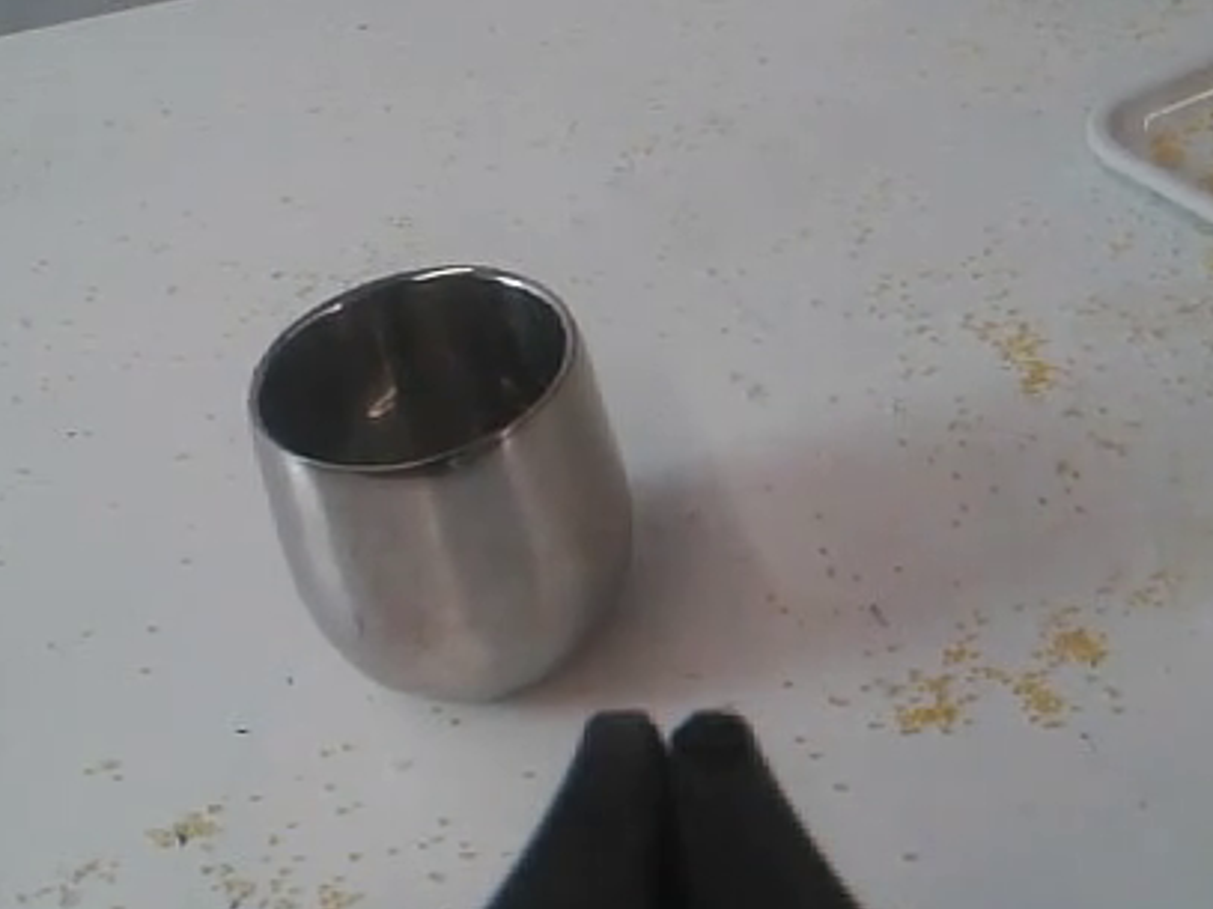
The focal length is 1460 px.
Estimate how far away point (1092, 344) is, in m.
0.39
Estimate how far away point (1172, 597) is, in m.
0.32
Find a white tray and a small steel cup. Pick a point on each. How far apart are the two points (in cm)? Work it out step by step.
White tray: pixel (1122, 129), depth ≈ 46.7 cm
Small steel cup: pixel (448, 493), depth ≈ 27.0 cm
Gap across the image ≈ 21.6 cm
Depth gap = 46.7 - 27.0 = 19.7 cm
Distance = √(gap across the image² + depth gap²) = √(21.6² + 19.7²) = 29.2 cm
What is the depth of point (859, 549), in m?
0.34
